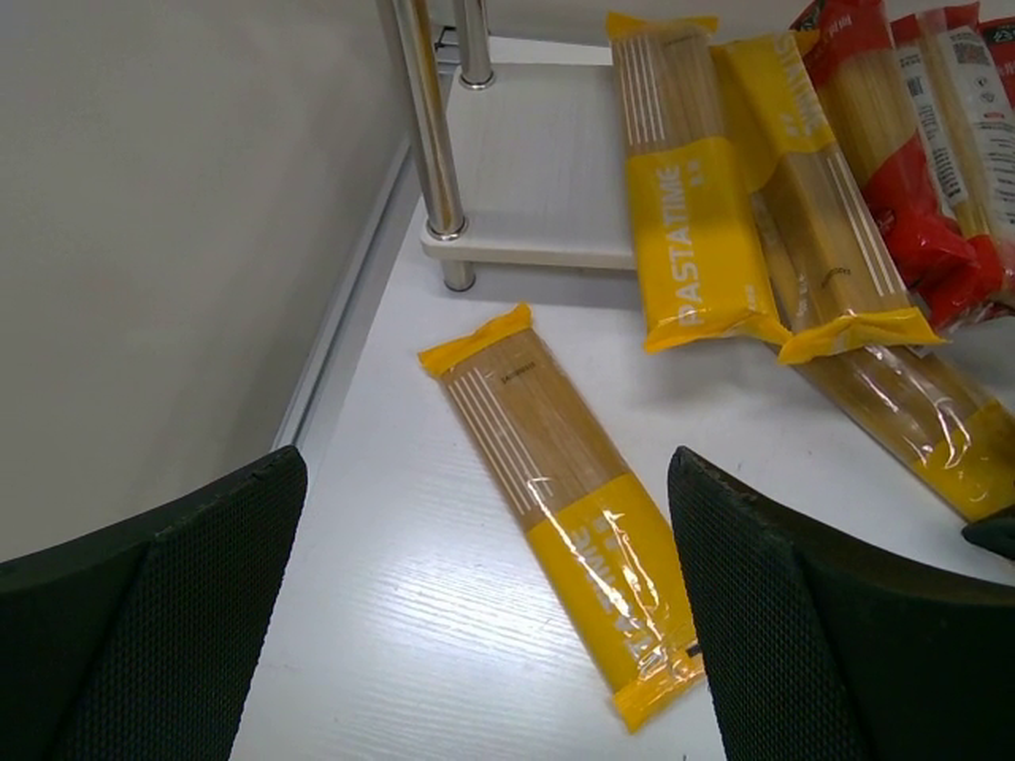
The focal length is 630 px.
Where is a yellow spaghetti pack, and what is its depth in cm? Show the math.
Pixel: (600, 539)
Endpoints: (479, 328), (683, 690)
Apparent size = √((683 - 479)² + (690 - 328)²) = 416 px
Physical size ≈ 26.7 cm
Distance = focal length × physical size / apparent size = 630 × 26.7 / 416 = 40.4 cm
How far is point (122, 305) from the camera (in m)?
0.33
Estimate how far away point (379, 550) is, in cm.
41.1
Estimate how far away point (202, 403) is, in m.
0.41
